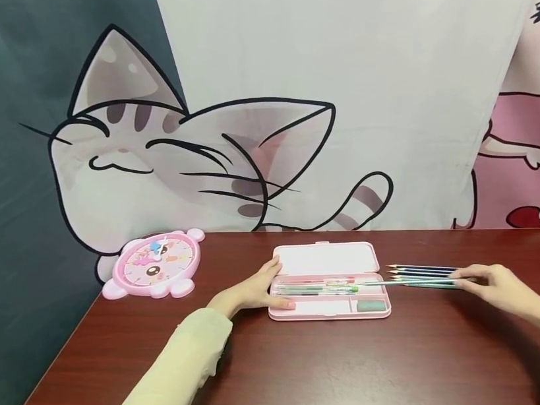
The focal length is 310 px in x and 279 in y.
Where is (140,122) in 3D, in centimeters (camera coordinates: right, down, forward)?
(-23.7, -16.3, 58.7)

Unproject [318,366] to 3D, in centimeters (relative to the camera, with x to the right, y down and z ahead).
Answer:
(7.1, 26.2, 43.4)

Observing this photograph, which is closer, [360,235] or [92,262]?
[92,262]

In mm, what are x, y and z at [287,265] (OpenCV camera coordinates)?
(35, 135, 588)

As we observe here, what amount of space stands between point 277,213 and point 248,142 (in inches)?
7.34

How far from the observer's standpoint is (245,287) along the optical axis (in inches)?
19.12

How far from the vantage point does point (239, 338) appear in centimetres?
49.0

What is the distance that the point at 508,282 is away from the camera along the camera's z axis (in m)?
0.400

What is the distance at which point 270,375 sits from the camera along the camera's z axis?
0.437 metres

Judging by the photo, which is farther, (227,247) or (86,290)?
(227,247)

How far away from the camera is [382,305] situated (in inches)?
19.35

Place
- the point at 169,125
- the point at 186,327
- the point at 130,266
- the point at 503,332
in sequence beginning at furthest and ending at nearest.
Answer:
1. the point at 130,266
2. the point at 169,125
3. the point at 503,332
4. the point at 186,327

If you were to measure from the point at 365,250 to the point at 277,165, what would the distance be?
0.254m

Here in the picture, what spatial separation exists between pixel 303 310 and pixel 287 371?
10.3cm

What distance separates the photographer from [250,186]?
63.1 cm

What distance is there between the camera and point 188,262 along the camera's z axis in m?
0.632

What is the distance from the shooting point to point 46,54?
0.513m

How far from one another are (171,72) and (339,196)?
0.382 m

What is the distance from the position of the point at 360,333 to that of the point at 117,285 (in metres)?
0.456

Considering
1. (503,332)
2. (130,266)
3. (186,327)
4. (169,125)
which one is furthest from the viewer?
(130,266)

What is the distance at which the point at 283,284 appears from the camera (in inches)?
21.93

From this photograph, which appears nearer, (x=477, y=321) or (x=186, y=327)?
(x=186, y=327)

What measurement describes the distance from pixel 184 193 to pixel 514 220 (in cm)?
69.3
